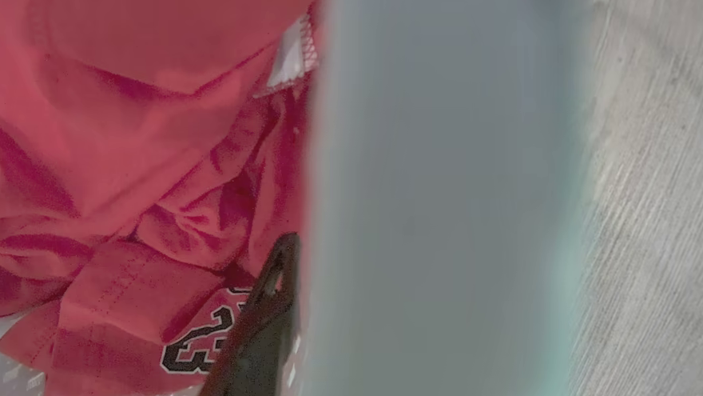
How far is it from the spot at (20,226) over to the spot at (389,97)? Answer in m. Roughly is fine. About 0.18 m.
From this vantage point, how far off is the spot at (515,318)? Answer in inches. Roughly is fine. Maybe 9 in.
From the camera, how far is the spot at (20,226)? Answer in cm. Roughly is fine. About 16 cm from the camera.
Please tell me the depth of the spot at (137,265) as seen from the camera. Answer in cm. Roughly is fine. About 18 cm.
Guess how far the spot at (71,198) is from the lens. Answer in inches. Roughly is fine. Depth: 6 in.
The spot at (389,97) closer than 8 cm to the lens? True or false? False.
